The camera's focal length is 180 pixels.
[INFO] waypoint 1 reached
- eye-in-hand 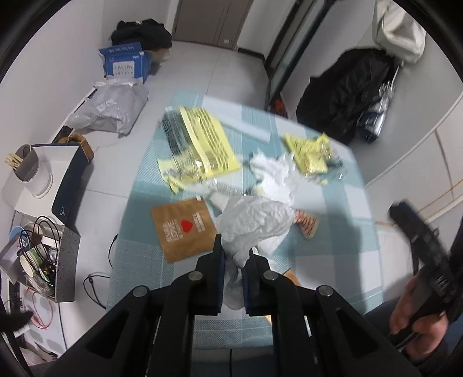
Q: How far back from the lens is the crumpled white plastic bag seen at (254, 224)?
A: 0.103 meters
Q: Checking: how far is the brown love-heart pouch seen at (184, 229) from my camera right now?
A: 0.175 meters
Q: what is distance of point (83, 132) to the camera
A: 0.599 meters
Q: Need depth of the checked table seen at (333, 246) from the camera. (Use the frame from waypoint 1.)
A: 0.226 meters
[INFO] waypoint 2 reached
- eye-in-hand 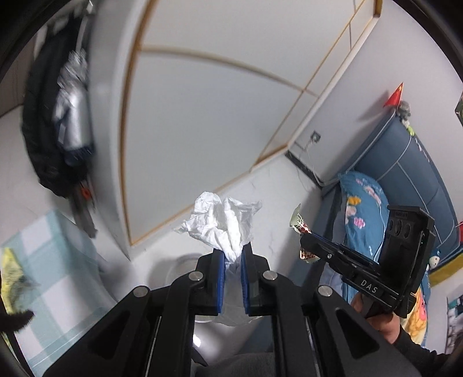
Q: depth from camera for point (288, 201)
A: 1.207 meters
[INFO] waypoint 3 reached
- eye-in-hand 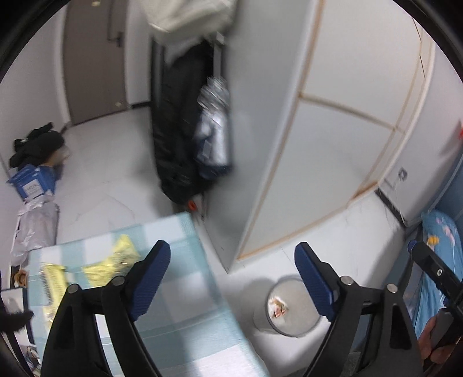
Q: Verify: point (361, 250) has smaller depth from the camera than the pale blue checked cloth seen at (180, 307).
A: nope
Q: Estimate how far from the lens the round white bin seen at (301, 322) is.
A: 0.481 meters
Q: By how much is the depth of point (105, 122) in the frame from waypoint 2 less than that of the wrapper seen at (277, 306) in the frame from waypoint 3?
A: 0.395 meters
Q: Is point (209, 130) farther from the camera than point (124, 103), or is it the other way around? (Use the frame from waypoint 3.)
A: point (124, 103)
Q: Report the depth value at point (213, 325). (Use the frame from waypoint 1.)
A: 0.142 meters
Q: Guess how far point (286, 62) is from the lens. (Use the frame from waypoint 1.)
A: 0.965 meters
